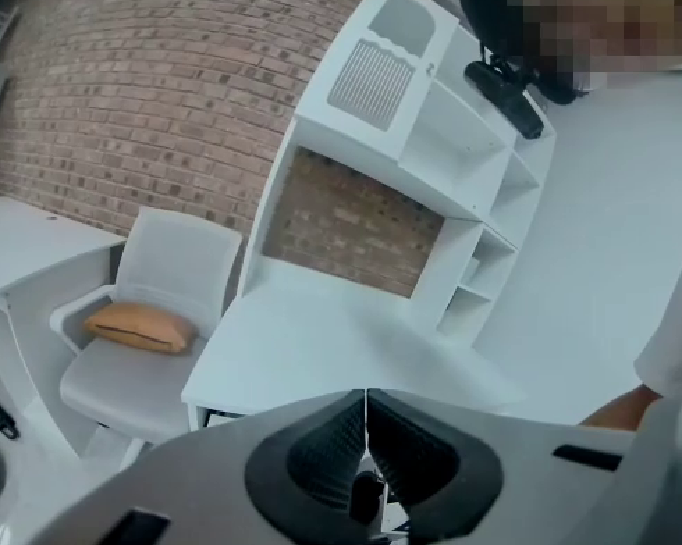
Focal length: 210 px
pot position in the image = Not visible
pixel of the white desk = column 323, row 342
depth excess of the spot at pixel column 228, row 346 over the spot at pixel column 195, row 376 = 9.6cm
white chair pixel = column 178, row 266
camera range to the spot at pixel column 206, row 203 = 74.6cm
